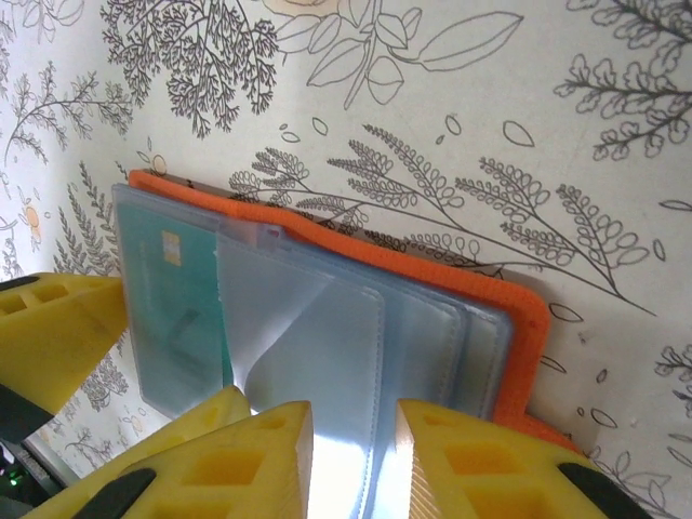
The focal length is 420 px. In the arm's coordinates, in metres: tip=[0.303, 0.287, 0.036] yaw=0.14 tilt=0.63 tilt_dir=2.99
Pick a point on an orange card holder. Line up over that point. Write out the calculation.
Orange card holder: at (518, 314)
Spot straight below the gripper: (382, 393)
Offset right in the picture ≈ 0.029 m
Offset up in the picture ≈ 0.024 m
Picture right, in the arm's axes = (cos(yaw), sin(yaw)) = (cos(0.14), sin(0.14)) = (0.990, 0.140)
Picture up, in the arm's axes = (-sin(yaw), cos(yaw)) = (-0.140, 0.990)
Move = offset right · picture right + offset up · picture up = 0.029 · (0.990, 0.140) + 0.024 · (-0.140, 0.990) = (0.025, 0.028) m
New position = tip + move = (0.303, 0.287) + (0.025, 0.028) = (0.328, 0.315) m
Length of the move = √(0.025² + 0.028²) = 0.038 m
Already lined up (within 0.02 m)? 0.038 ≥ 0.02, so no
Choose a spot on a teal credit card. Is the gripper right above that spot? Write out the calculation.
Teal credit card: at (177, 292)
Spot straight below the gripper: (382, 393)
Offset right in the picture ≈ -0.077 m
Offset up in the picture ≈ 0.013 m
Picture right, in the arm's axes = (cos(yaw), sin(yaw)) = (cos(0.14), sin(0.14)) = (0.990, 0.140)
Picture up, in the arm's axes = (-sin(yaw), cos(yaw)) = (-0.140, 0.990)
Move = offset right · picture right + offset up · picture up = -0.077 · (0.990, 0.140) + 0.013 · (-0.140, 0.990) = (-0.078, 0.002) m
New position = tip + move = (0.303, 0.287) + (-0.078, 0.002) = (0.225, 0.289) m
Length of the move = √((-0.078)² + 0.002²) = 0.078 m
Lined up (within 0.02 m)? 0.078 ≥ 0.02, so no
